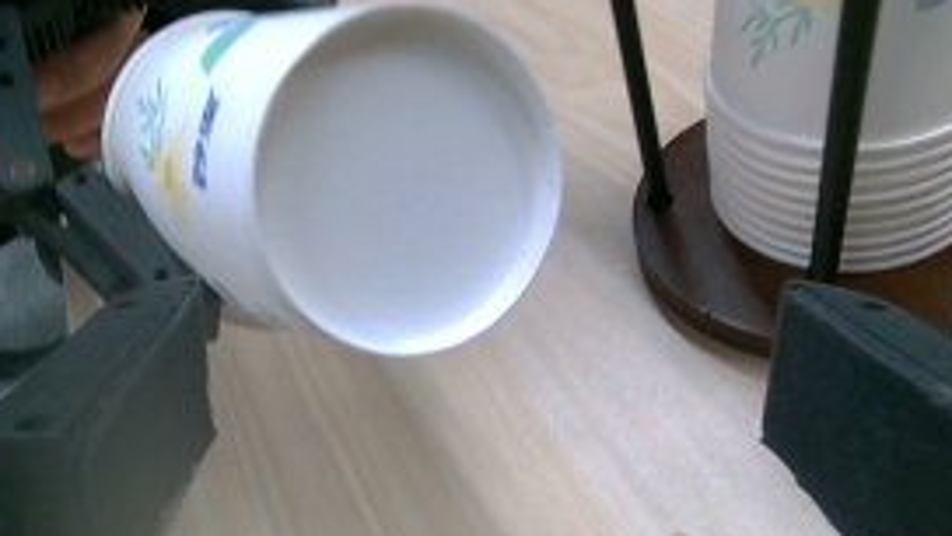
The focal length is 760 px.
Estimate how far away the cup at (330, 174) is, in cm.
10.5
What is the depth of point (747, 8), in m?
0.17
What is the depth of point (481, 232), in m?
0.12
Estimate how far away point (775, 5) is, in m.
0.17
